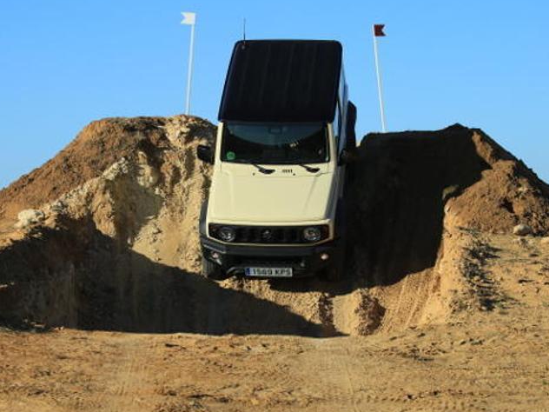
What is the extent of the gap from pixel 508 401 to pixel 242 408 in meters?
2.70

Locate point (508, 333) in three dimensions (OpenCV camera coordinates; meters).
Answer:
(2.99, 1.63, 14.65)

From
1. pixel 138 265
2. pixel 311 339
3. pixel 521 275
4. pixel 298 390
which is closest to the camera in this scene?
pixel 298 390

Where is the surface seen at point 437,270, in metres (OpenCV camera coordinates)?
(2.80, 1.11, 19.71)

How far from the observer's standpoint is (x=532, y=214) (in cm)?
2152

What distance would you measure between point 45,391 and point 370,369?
3587mm

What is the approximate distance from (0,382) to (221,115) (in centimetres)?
827

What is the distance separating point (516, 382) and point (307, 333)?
7066mm

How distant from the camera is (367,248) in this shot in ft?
69.5

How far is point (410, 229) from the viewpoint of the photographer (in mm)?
21508

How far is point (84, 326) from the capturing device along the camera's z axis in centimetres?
1899

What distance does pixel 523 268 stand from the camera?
1809 centimetres

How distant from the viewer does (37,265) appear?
18.7 metres

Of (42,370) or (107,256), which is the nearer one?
(42,370)

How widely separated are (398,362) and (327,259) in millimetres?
5287

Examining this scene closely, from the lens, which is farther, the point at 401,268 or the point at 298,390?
the point at 401,268

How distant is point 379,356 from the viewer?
1351 cm

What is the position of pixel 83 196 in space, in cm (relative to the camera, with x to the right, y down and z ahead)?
(-367, -18, 2202)

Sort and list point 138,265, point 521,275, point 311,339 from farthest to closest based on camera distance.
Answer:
1. point 138,265
2. point 521,275
3. point 311,339

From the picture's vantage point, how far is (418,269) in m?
20.3

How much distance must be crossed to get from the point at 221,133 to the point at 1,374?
25.9 ft

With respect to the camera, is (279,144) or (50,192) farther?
(50,192)

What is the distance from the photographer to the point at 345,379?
40.6 ft
